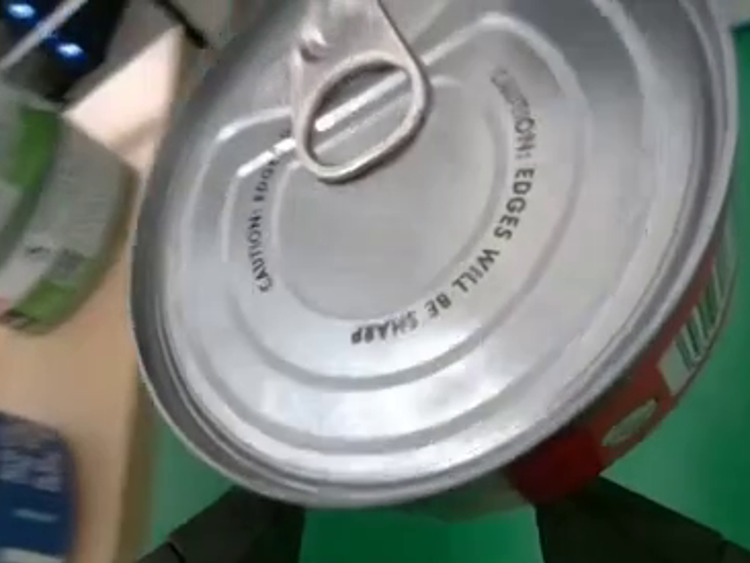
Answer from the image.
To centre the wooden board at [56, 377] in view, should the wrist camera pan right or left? Left
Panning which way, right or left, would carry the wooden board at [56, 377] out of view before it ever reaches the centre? Right
